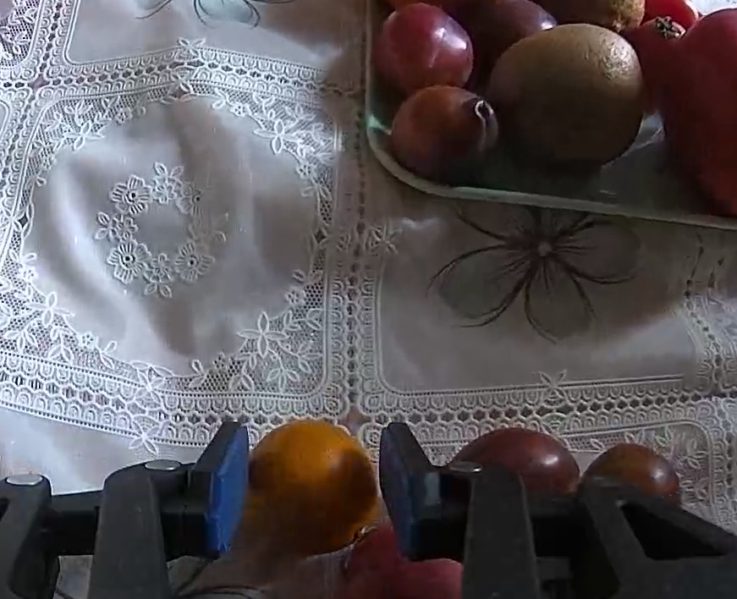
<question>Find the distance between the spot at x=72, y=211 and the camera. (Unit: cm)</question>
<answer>Around 19.9 centimeters.</answer>
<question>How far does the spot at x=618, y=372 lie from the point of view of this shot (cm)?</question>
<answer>About 20.9 centimeters.</answer>
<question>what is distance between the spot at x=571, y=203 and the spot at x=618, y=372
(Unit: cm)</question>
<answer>Estimated: 6.1 centimeters.</answer>
